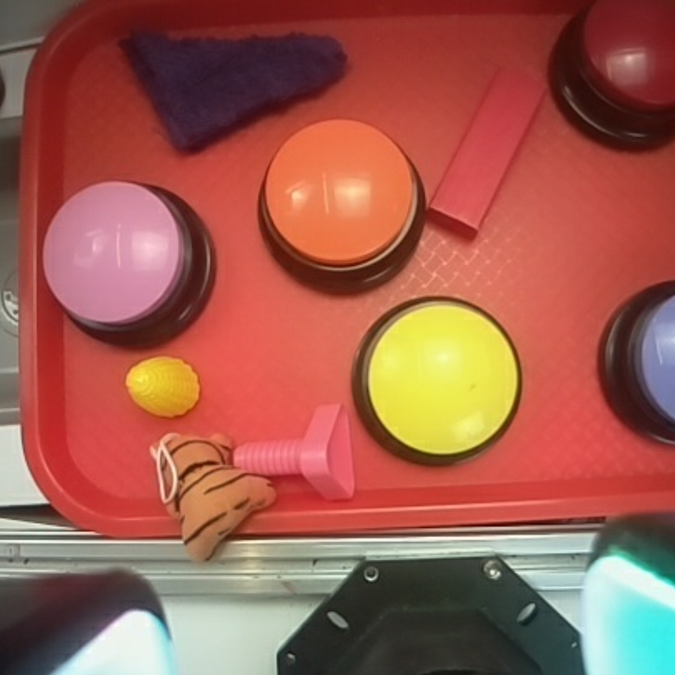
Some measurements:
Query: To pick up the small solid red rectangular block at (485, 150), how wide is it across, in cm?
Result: It's about 2.8 cm across.
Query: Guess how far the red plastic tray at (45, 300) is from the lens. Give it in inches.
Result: That's 11.5 in.
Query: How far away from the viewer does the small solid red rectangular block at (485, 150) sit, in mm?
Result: Close to 293 mm.
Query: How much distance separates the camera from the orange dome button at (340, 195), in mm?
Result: It's about 273 mm away.
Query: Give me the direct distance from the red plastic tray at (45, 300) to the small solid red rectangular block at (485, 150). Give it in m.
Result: About 0.252 m, straight-line.
